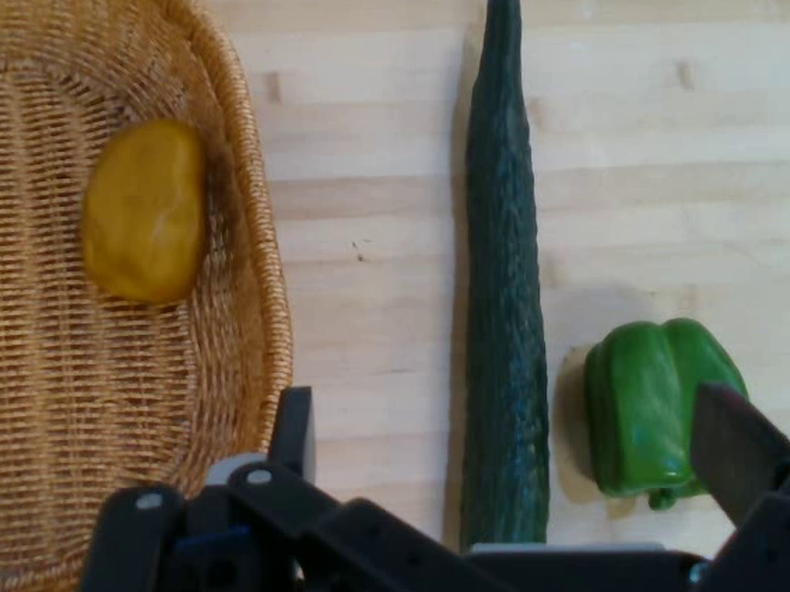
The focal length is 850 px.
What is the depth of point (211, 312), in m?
0.430
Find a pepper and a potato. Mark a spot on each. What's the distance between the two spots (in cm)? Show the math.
Pepper: at (650, 404), depth: about 39.1 cm
Potato: at (146, 210), depth: about 39.2 cm
Gap across the image: about 24.7 cm
Depth gap = 39.2 - 39.1 = 0.1 cm
Straight-line distance = sqrt(gap across the image^2 + depth gap^2) = sqrt(24.7^2 + 0.1^2) = 24.7 cm
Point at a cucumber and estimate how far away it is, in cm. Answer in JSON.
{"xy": [505, 277], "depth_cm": 43.0}
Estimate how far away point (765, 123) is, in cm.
51.4
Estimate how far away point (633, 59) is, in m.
0.523
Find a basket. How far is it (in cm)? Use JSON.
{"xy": [4, 419], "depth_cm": 40.9}
